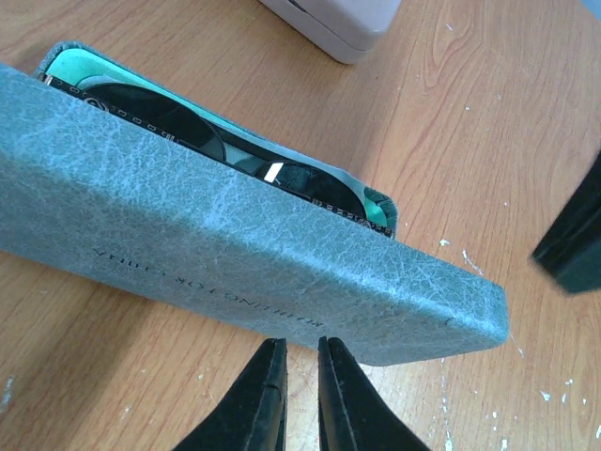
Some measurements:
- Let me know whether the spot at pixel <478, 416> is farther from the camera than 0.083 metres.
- yep
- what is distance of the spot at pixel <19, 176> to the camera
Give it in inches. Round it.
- I'd say 3 inches.
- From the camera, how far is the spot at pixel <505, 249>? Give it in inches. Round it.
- 10 inches.
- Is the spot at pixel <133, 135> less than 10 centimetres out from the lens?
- yep
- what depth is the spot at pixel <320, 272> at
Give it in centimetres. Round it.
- That's 8 centimetres.
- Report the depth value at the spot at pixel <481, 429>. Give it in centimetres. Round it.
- Close to 19 centimetres.
